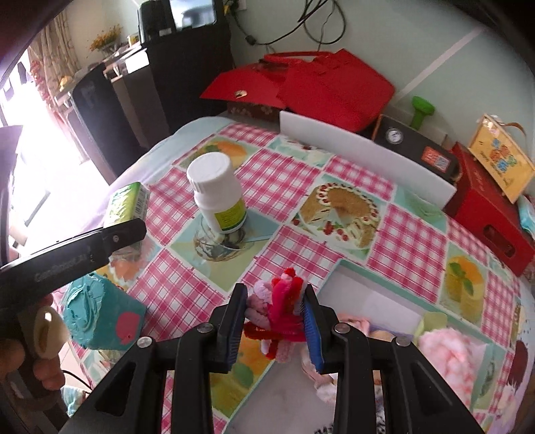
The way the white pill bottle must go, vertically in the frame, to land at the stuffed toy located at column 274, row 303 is down.
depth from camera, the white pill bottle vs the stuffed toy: farther
